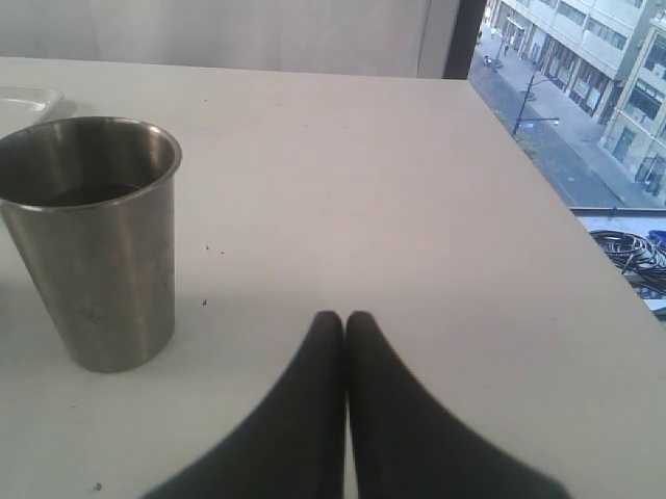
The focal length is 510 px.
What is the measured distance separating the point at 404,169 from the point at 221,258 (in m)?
0.222

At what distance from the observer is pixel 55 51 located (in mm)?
788

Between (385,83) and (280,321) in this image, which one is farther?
(385,83)

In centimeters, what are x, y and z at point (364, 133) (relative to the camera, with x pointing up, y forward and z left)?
(10.8, 58.7, -3.8)

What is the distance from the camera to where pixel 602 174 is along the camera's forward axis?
1.949m

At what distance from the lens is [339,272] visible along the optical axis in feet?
1.265

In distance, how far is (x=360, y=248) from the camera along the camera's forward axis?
0.412 m

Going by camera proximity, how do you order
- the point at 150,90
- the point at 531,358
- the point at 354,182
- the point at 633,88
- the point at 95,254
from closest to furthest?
the point at 95,254, the point at 531,358, the point at 354,182, the point at 150,90, the point at 633,88

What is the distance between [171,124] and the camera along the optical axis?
1.871 ft

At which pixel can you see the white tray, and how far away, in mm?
(26, 104), 576 mm

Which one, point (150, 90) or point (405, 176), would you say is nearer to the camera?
point (405, 176)

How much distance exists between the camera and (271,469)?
0.062 m

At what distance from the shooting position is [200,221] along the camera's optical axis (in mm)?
427

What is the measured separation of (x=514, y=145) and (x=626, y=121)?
162.4 centimetres

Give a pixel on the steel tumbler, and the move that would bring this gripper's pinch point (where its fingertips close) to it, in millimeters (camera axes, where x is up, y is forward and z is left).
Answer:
(92, 239), offset (28, 116, 111)

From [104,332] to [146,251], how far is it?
2.26 inches

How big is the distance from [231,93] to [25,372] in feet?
1.450

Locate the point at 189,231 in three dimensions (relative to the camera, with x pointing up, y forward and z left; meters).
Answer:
(-0.003, 0.416, 0.115)

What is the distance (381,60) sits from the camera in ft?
2.874
